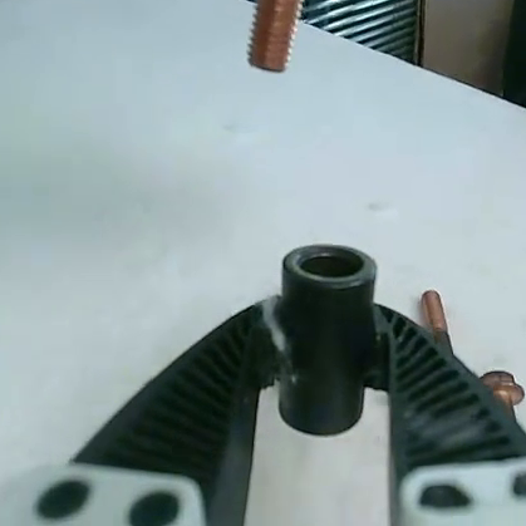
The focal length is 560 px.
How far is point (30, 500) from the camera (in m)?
0.072
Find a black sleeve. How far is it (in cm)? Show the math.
Pixel: (329, 288)
Edges: (320, 245), (320, 434)
Size in pixels = 434 − 245 = 189 px
Real size ≈ 4.1 cm
Distance from the camera = focal length × real size / size in pixels = 560 × 4.1 / 189 = 12.1 cm
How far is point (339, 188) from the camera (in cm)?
35.3
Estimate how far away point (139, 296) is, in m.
0.269
